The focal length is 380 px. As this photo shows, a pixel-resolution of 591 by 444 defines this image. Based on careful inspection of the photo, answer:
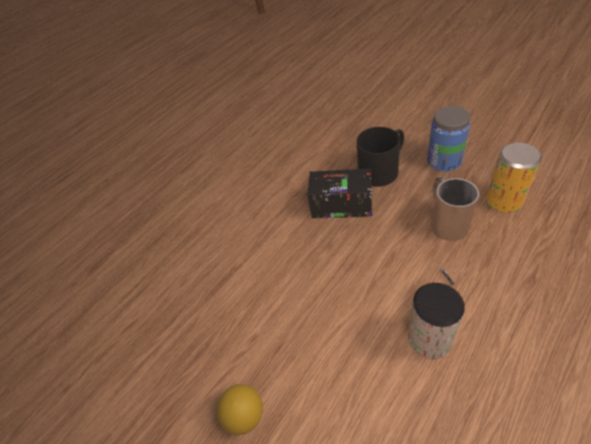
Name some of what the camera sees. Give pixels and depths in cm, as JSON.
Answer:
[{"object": "jar", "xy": [448, 138], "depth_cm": 75.5}, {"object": "box", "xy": [340, 193], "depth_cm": 73.8}, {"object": "mug", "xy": [451, 216], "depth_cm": 66.3}]

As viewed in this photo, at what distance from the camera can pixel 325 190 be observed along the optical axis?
75.0 centimetres

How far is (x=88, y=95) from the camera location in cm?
132.9

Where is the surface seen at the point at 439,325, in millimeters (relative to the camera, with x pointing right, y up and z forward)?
(186, -133, 496)

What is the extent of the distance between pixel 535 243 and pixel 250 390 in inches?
21.53

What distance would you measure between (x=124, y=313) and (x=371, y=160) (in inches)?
22.37

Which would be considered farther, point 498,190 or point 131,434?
point 498,190

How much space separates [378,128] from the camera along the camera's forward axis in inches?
32.12

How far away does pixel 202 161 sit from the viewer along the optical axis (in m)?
0.99

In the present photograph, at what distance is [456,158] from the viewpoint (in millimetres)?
794

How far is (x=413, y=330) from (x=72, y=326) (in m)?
0.62

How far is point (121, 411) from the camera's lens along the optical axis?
0.61 m

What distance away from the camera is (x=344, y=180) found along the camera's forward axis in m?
0.76

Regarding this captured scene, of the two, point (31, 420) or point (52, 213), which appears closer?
point (31, 420)

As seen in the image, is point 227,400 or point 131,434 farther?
point 131,434

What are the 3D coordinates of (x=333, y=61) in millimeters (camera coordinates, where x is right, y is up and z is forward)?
(119, 503, 1203)

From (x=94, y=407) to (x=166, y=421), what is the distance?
0.13 metres

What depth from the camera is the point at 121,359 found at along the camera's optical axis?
2.200ft
